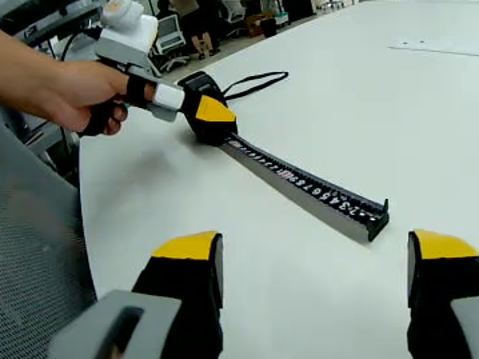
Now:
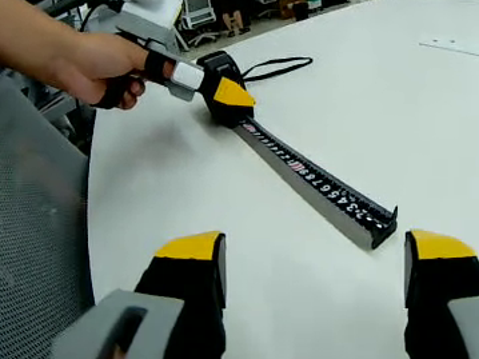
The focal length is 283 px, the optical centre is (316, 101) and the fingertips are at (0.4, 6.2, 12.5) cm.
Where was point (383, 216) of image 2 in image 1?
[375, 209]
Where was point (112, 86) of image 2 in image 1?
[96, 112]
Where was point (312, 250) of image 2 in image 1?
[311, 249]
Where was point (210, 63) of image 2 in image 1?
[191, 84]
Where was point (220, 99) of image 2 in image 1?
[202, 117]
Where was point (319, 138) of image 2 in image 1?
[306, 145]
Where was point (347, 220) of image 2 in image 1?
[341, 218]
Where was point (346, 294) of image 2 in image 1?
[344, 295]
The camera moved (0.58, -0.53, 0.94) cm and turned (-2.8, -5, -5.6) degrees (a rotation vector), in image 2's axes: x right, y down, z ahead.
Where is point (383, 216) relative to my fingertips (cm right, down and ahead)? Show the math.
Same point in image 1: (375, 209)
Lens distortion: too large to triangulate
Depth ≈ 17.1 cm
Right of the camera ≈ 4.4 cm
Down from the camera ≈ 7.5 cm
From the fingertips = (right, down, depth) - fingertips = (4.4, 7.5, 17.1) - (0.4, 6.2, 12.5) = (4.0, 1.3, 4.6) cm
Would the fingertips close on that exact spot? no
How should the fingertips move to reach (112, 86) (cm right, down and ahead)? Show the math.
Same point in image 1: (96, 112)
Lens distortion: too large to triangulate
Depth ≈ 24.4 cm
Right of the camera ≈ -21.8 cm
Down from the camera ≈ -1.7 cm
From the fingertips = (right, down, depth) - fingertips = (-21.8, -1.7, 24.4) - (0.4, 6.2, 12.5) = (-22.2, -7.9, 11.9) cm
Would the fingertips close on that exact spot? no
